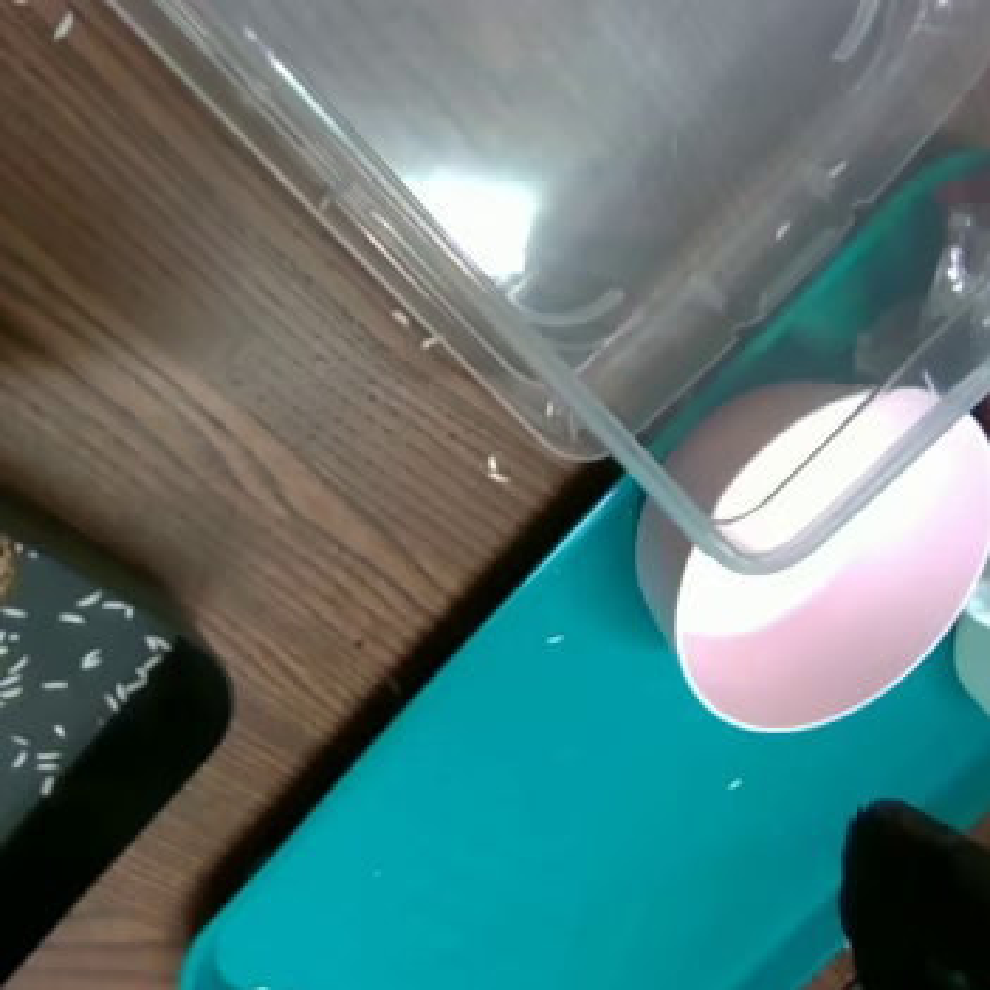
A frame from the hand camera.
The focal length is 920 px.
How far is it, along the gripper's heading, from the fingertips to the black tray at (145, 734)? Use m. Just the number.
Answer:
0.143
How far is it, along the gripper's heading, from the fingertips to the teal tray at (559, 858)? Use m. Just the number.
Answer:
0.201
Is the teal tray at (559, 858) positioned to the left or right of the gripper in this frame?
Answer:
right
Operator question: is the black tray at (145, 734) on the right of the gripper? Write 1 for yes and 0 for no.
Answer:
0
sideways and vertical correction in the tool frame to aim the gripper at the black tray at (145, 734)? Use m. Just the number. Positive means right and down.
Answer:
-0.078, 0.106
